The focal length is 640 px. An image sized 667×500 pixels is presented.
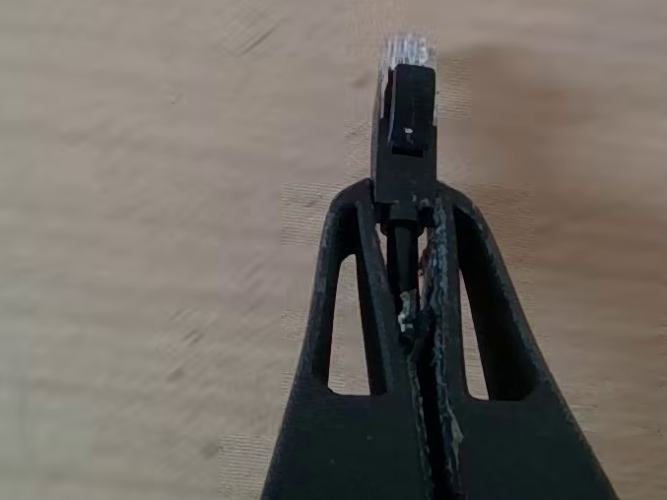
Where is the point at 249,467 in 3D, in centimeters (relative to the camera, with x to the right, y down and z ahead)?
(-1.8, 4.7, 13.9)

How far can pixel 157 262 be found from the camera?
144 mm

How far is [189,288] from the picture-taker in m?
0.144

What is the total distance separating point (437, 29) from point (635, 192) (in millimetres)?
61

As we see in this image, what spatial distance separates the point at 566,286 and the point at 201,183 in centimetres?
8.7

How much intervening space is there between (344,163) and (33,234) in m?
0.072

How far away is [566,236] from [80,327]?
114 millimetres

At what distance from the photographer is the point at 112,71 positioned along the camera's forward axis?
14.5cm

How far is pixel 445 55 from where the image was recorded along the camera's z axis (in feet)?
0.493

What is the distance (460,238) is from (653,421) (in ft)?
0.247

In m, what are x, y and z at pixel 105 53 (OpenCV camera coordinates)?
(-0.052, -0.045, 0.145)

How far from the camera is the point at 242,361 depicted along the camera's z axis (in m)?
0.142

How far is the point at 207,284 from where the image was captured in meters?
0.144

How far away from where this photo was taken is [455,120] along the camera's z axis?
149 mm

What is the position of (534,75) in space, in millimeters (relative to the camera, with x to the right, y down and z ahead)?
(48, -42, 150)

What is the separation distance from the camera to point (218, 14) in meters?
0.147

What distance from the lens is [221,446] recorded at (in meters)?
0.140
